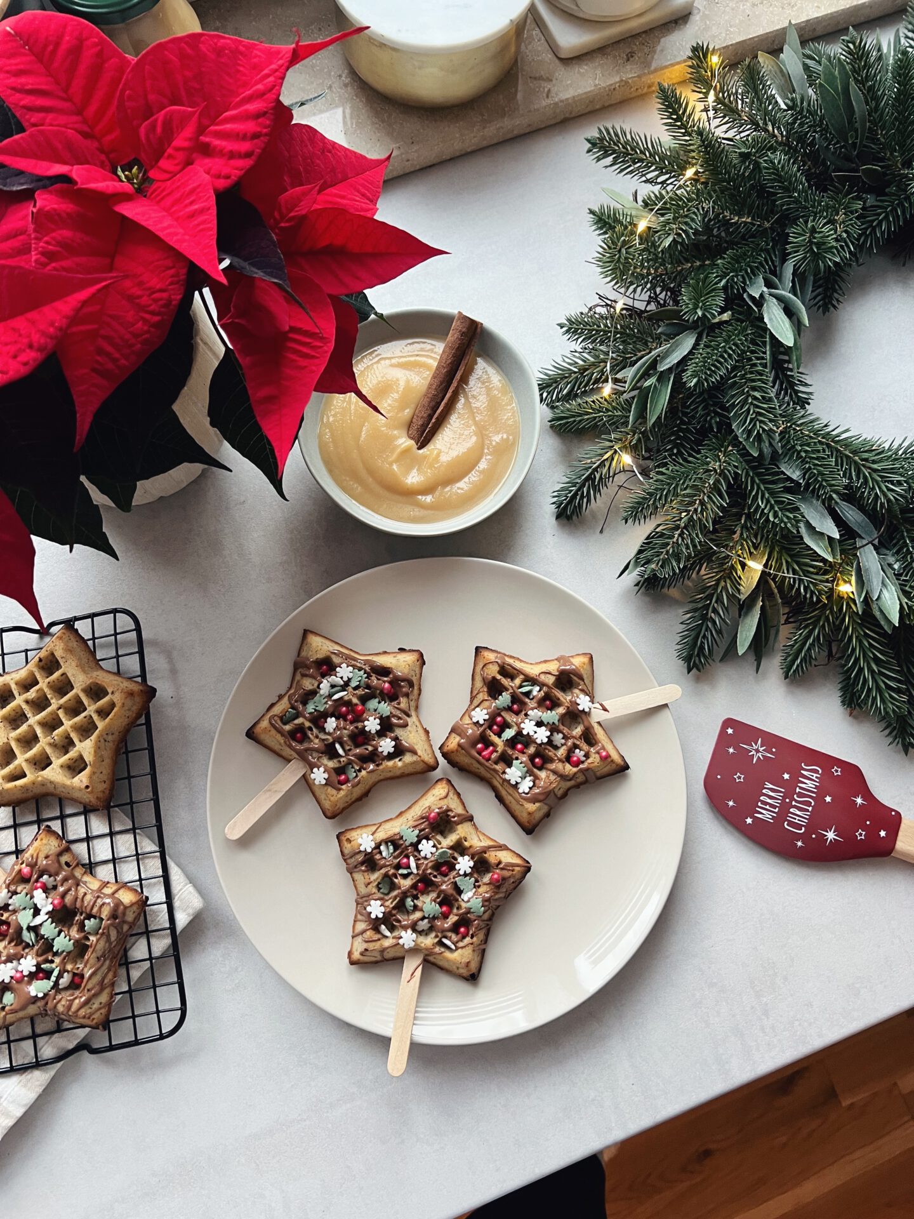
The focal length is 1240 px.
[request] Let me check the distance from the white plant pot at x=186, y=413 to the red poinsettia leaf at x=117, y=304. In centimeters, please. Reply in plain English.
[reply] They're about 17.3 centimeters apart.
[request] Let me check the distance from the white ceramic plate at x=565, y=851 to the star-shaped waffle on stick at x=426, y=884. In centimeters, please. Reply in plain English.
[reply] They're about 8.3 centimeters apart.
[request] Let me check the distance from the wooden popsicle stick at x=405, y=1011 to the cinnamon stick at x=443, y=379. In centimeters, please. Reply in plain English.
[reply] They're about 35.5 centimeters apart.
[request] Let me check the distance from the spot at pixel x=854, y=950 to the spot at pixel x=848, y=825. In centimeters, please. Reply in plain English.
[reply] They're about 7.7 centimeters apart.
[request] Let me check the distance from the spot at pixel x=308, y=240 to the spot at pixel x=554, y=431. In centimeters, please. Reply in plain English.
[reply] They're about 28.0 centimeters apart.
